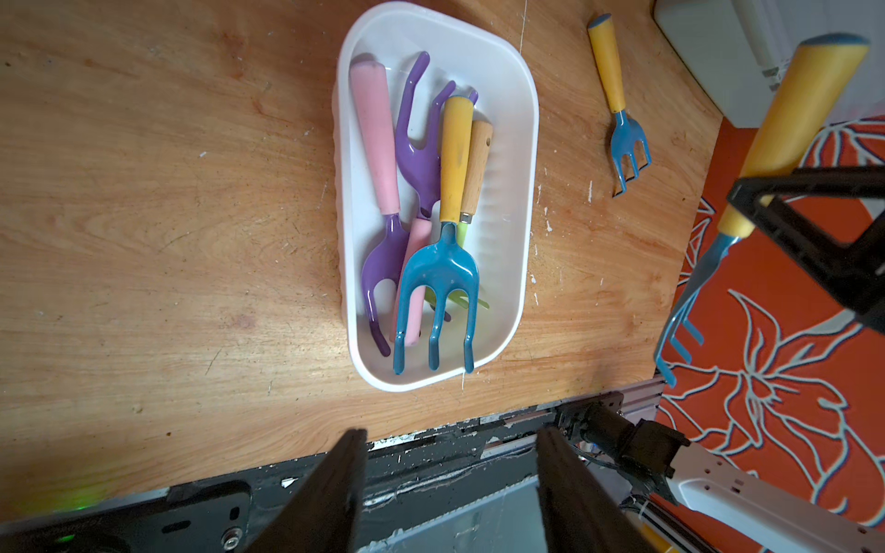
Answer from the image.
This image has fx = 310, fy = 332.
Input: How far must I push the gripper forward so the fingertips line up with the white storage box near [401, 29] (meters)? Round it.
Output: 0.18m.
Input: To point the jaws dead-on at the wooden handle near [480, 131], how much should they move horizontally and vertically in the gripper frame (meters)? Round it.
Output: It's 0.03m right and 0.06m up.
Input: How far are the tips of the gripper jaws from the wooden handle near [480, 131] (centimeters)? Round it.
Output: That's about 25cm.
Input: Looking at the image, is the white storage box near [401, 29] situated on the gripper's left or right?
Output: Pretty sure it's left.
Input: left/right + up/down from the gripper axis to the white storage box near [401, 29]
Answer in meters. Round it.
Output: Go 0.03m left and 0.13m up.
